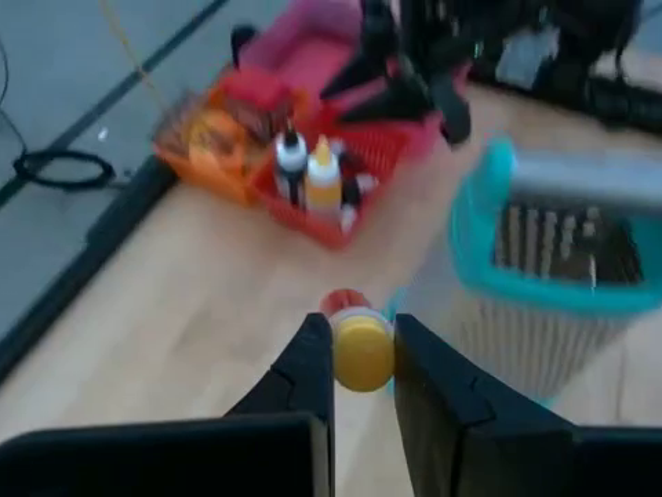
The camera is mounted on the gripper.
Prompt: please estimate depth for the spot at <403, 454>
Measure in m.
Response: It's 0.358 metres away.

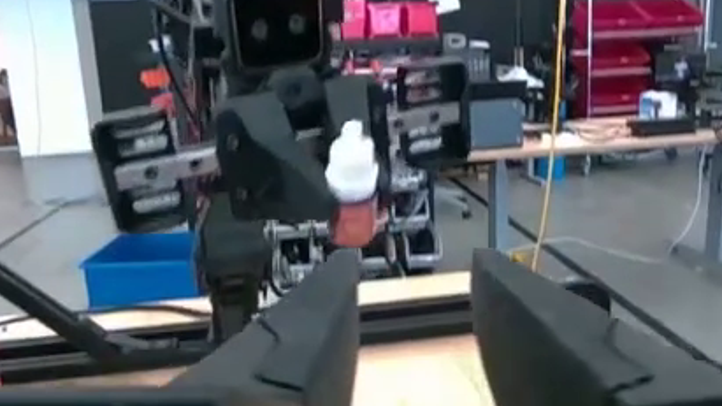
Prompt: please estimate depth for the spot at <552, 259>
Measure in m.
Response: It's 3.102 metres away.

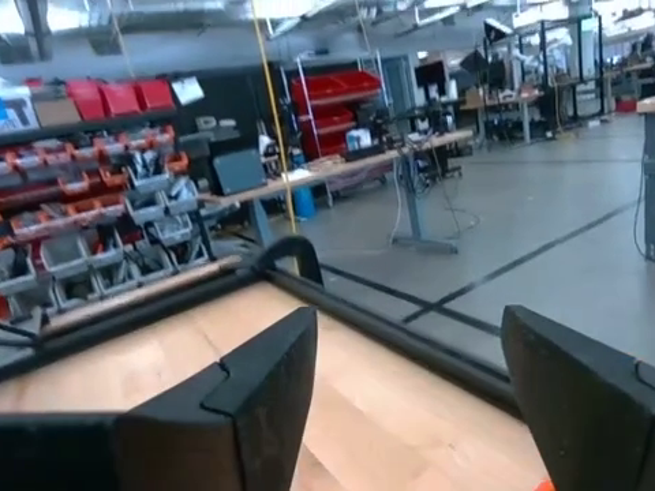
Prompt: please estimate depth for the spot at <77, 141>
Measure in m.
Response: It's 1.949 metres away.

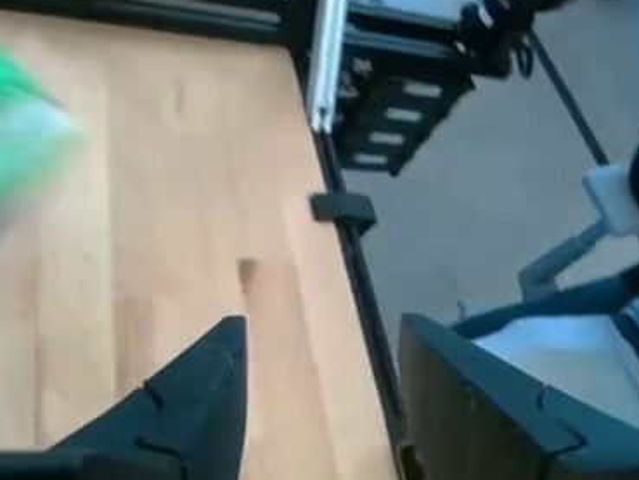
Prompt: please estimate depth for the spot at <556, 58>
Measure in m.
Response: It's 2.578 metres away.

